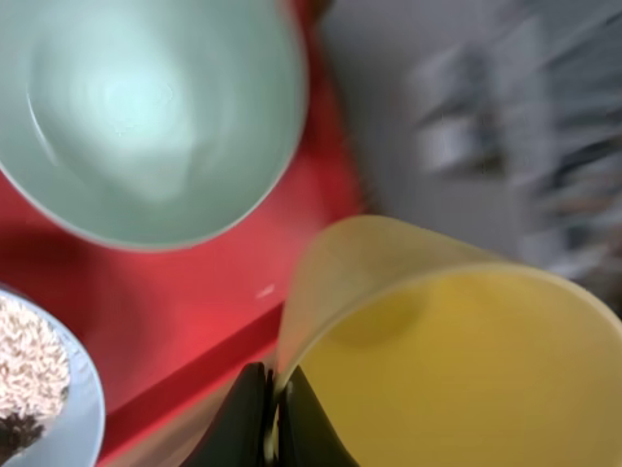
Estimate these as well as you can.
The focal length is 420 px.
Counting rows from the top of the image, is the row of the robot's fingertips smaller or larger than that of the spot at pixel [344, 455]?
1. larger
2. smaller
2. smaller
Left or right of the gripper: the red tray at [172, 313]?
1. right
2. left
2. left
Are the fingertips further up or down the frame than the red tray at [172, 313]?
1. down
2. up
1. down
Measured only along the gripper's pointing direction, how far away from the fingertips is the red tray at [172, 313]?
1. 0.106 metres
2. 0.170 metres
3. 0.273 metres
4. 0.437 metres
1. 0.106 metres
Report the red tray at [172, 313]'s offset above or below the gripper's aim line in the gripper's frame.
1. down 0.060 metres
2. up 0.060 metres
1. down 0.060 metres
